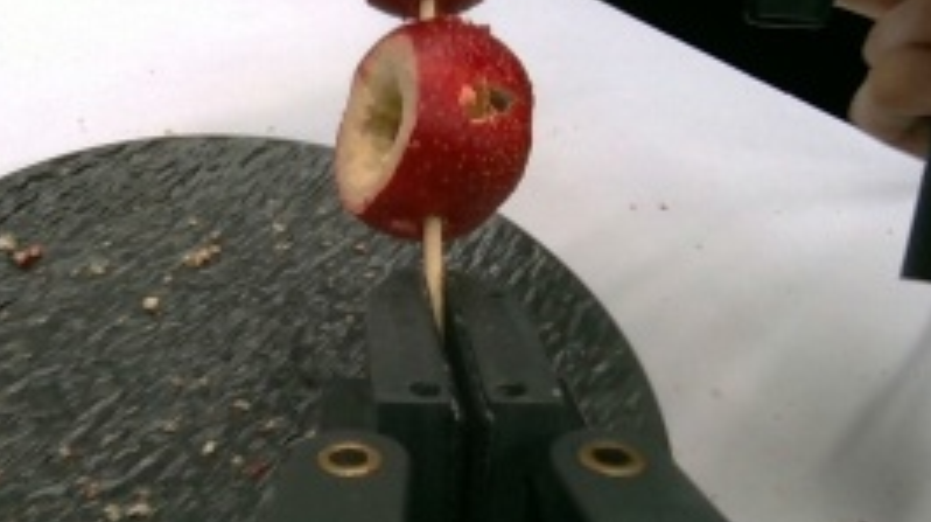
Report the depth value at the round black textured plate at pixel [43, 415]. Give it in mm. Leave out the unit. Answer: 181
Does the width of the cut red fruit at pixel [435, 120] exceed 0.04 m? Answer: no
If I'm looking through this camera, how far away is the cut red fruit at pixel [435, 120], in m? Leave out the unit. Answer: 0.091
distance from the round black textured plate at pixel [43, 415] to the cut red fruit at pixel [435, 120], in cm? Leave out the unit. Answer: 13.3
